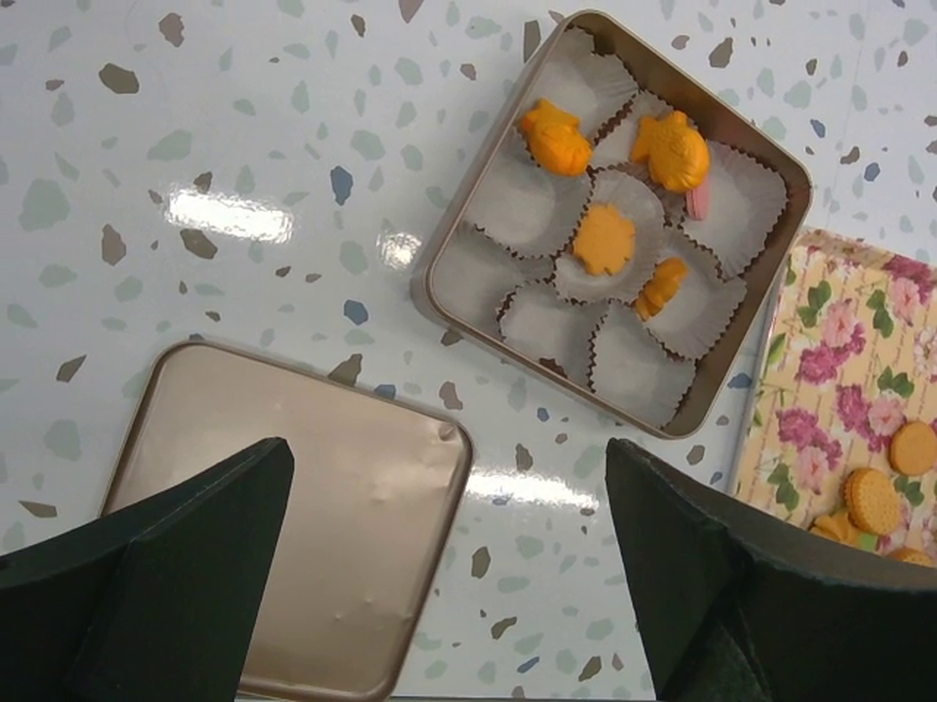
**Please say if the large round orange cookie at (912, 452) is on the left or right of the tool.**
right

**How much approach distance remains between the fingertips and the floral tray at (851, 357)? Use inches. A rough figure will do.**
8

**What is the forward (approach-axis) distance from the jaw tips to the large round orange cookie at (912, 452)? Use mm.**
148

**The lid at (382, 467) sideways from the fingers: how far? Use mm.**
48 left

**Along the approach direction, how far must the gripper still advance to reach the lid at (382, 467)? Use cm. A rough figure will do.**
10

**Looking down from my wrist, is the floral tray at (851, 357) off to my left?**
No.

